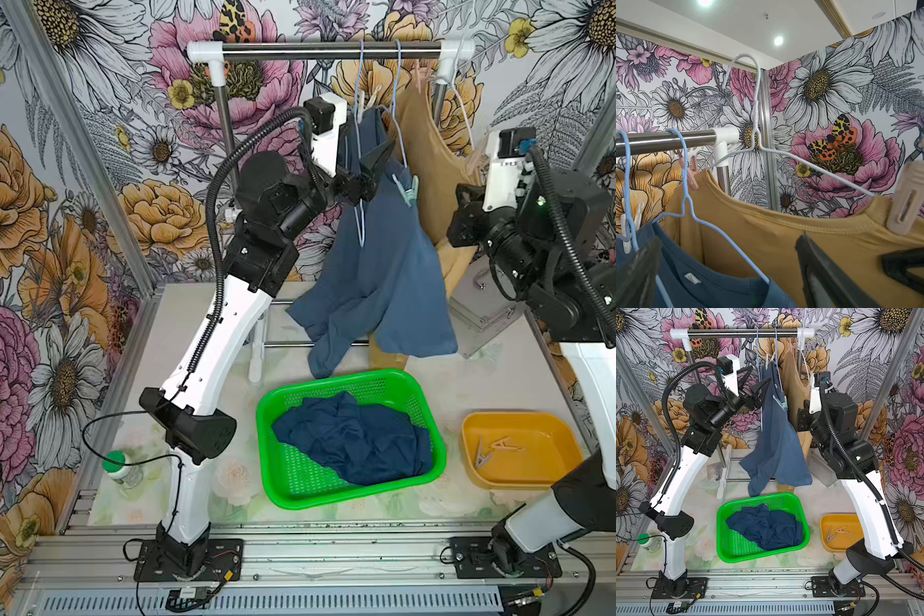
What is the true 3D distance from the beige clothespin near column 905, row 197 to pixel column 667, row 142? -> about 0.227 meters
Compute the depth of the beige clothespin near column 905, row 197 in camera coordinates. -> about 0.164 meters
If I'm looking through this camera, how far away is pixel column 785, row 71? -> about 0.693 meters
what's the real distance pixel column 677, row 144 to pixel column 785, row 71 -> about 0.602 meters
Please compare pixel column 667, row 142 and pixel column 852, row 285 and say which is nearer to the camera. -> pixel column 852, row 285
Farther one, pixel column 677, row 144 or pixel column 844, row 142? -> pixel column 844, row 142
